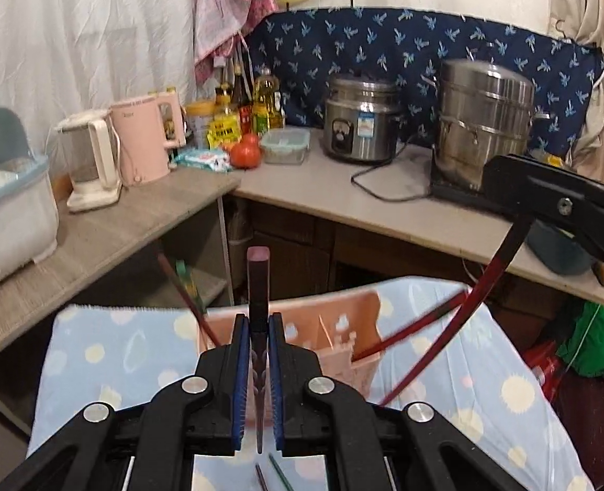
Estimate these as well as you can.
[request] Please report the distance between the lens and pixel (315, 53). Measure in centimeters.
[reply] roughly 109.2 cm
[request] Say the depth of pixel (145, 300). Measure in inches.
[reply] roughly 34.7 in
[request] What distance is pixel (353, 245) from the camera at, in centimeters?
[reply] roughly 83.8 cm
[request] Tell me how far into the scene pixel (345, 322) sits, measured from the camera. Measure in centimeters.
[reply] roughly 35.3 cm
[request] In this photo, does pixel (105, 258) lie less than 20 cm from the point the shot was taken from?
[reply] no
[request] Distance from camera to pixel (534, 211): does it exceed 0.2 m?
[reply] no
